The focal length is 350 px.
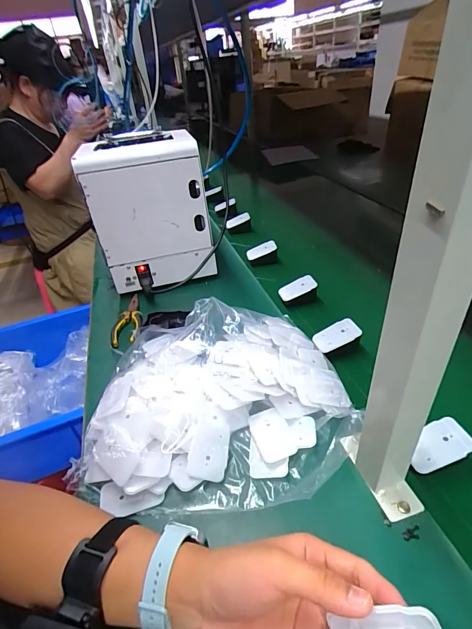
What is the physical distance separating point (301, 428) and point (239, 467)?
8.7cm

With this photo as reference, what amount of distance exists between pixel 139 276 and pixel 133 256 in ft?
0.146

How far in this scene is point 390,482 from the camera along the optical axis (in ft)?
1.217

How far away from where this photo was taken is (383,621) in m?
0.212

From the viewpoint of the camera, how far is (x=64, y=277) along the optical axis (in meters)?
1.443

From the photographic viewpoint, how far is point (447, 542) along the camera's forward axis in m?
0.334

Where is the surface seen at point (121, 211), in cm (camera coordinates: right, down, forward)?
(-20.7, -18.6, 63.9)

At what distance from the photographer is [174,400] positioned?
0.432 m

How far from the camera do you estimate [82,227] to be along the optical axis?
1.372m

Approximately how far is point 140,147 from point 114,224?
14.1 centimetres

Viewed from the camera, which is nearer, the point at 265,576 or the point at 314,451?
the point at 265,576

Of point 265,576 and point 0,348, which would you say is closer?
point 265,576

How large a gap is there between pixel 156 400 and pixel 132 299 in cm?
31.5

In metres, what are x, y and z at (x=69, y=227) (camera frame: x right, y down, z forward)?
(-0.646, -0.338, 1.369)

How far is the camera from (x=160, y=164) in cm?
60.5

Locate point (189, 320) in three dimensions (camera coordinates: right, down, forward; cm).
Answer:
(-7.1, 0.9, 54.0)

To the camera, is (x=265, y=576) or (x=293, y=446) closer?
(x=265, y=576)

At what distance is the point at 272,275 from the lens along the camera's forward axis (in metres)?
0.844

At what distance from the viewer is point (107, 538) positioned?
0.303 meters

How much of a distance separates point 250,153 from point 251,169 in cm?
14.0

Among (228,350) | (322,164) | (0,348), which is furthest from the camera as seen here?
(322,164)

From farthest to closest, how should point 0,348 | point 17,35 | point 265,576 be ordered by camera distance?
point 17,35 > point 0,348 > point 265,576

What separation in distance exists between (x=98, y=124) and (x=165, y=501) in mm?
1212
